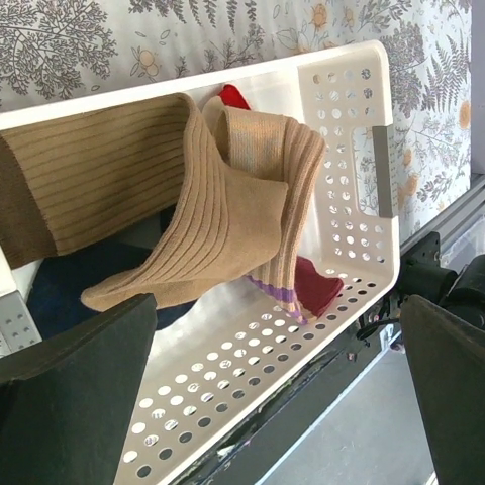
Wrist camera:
Would the fingers be to the right of the brown sock at (218, 241) in this picture? Reply YES or NO.
Answer: YES
For a robot that picked up the brown sock at (218, 241), which way would it carry it to reach the red sock at (316, 288), left or right in the frame?
Answer: Right
To reach the brown sock at (218, 241) in this image, which way should the perforated basket at (230, 353) go vertically?
Answer: Up
As pictured, are the gripper fingers to the left or the right of the perforated basket at (230, 353)?
Answer: Right
If a person carried the brown sock at (218, 241) to the red sock at (316, 288), would they be moving it farther from the camera or closer to the camera?
Answer: Farther
